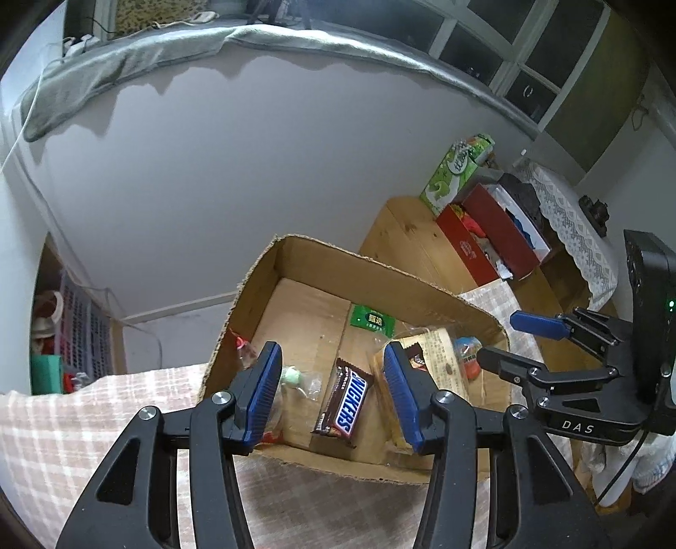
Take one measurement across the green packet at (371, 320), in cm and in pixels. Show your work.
True size ≈ 5.0 cm
Edges: (351, 313), (395, 328)
Size in pixels = √((395 − 351)² + (328 − 313)²) = 46 px
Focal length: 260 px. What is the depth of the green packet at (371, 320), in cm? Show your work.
Distance from the camera = focal length × true size / size in pixels = 260 × 5.0 / 46 = 28.3 cm
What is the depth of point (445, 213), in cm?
74.9
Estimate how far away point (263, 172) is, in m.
0.528
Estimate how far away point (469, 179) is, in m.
0.660
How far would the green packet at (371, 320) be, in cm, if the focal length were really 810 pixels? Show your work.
Distance from the camera = focal length × true size / size in pixels = 810 × 5.0 / 46 = 88.0 cm
